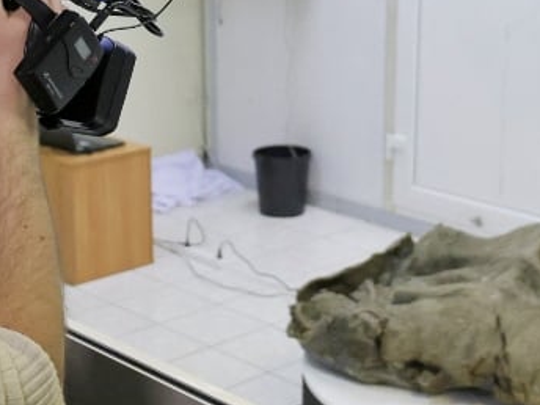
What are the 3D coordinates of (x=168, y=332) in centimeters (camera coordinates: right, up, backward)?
(-27, -35, -314)

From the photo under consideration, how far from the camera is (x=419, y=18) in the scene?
3820mm

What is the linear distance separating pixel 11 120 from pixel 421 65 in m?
3.02

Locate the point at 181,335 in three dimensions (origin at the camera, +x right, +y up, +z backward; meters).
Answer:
(-0.24, -0.35, -3.12)

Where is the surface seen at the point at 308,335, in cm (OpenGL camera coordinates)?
(8, -28, -243)

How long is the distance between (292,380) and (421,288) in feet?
1.65

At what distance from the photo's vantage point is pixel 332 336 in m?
2.37

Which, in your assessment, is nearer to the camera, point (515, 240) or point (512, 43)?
point (515, 240)

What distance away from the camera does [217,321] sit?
10.5 ft

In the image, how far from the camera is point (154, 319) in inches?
127

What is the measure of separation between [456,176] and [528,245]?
1.35 metres

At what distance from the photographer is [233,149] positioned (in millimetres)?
4605

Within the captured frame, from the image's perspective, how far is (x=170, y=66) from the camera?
4.44 m

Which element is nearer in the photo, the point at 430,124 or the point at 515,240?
the point at 515,240

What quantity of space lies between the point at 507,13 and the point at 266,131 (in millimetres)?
1222

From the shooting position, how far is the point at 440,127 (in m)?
3.86

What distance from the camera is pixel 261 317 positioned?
10.6 feet

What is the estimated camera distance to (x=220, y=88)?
459cm

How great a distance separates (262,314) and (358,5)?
4.25 ft

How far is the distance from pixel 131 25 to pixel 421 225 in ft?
9.42

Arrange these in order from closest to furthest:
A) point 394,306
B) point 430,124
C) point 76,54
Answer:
point 76,54
point 394,306
point 430,124

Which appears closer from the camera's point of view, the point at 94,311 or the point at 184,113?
the point at 94,311

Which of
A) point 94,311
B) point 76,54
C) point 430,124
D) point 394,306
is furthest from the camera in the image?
point 430,124
